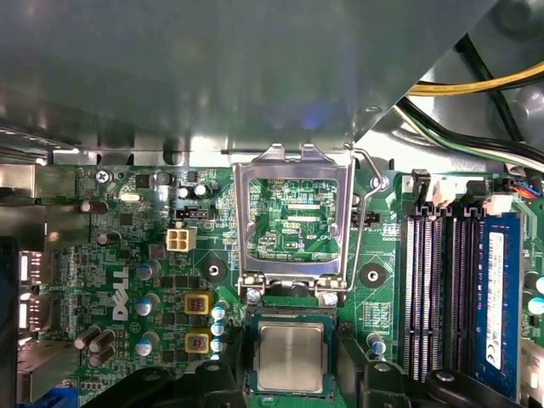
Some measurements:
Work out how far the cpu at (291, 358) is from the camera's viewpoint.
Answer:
15.3cm.
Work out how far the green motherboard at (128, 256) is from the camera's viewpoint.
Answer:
16.3cm.
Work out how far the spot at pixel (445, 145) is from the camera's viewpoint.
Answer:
14.8cm.
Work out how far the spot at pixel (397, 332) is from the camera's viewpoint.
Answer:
15.6cm.
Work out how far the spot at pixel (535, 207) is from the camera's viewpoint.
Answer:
15.2cm.
